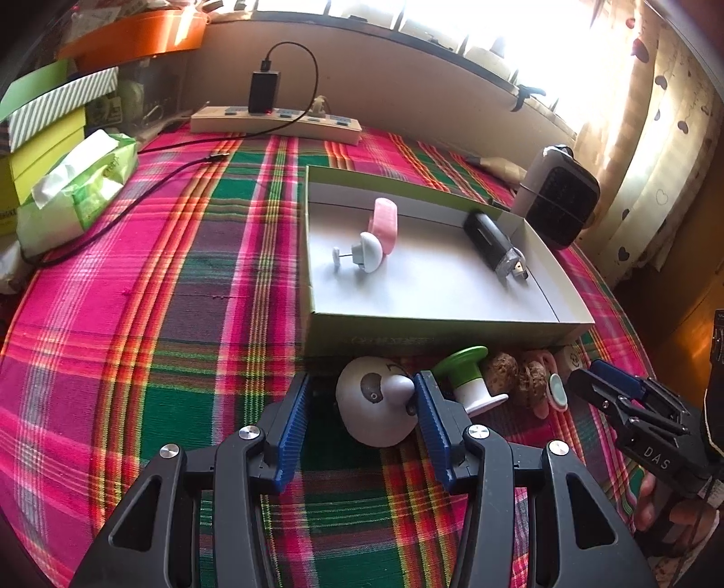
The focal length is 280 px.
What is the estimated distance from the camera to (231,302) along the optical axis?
14.5 centimetres

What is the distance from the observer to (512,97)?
0.417 m

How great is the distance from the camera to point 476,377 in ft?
0.424

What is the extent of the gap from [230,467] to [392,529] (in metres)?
0.082

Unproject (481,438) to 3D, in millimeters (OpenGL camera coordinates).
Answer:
(36, -39, -72)

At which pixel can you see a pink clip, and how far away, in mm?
(386,224), 190 mm

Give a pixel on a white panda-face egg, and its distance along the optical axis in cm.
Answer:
(378, 400), 11.2 cm

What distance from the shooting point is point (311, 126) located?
326mm

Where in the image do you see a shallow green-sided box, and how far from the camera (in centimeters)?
(444, 328), 13.4 centimeters

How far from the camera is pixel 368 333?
12.7 cm

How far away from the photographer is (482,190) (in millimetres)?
400

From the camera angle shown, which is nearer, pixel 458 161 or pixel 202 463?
pixel 202 463

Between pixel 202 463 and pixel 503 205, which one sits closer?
pixel 202 463

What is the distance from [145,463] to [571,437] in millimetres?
260

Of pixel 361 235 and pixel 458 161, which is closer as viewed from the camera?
pixel 361 235

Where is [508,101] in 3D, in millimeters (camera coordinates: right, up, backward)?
(325, 456, -426)

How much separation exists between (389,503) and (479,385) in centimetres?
7.1

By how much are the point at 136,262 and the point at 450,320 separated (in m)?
0.197

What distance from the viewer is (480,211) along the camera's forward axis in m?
0.252

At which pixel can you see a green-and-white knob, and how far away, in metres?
[471,378], 0.128 metres

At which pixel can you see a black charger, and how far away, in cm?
[264,92], 28.8 cm

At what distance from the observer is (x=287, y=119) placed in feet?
1.025

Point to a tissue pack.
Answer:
[79, 190]
